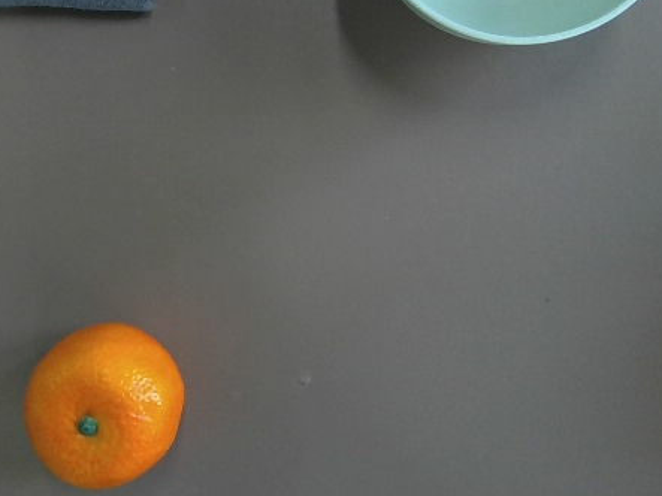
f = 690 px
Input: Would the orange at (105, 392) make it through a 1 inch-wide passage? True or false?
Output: False
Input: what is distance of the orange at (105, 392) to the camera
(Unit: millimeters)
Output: 306 millimeters
